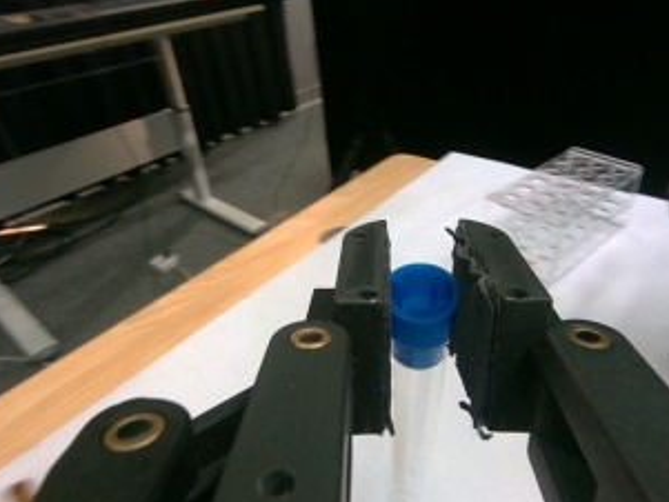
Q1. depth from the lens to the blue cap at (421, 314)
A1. That's 3.7 in.

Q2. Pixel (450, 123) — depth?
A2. About 51.7 in.

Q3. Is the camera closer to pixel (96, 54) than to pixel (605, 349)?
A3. no

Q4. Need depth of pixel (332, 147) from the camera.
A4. Roughly 66.5 in.

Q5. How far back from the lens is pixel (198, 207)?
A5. 78.1 in, roughly.

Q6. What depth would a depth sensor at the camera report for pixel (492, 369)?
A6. Close to 3.0 in.

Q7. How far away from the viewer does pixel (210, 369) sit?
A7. Depth: 15.8 in.

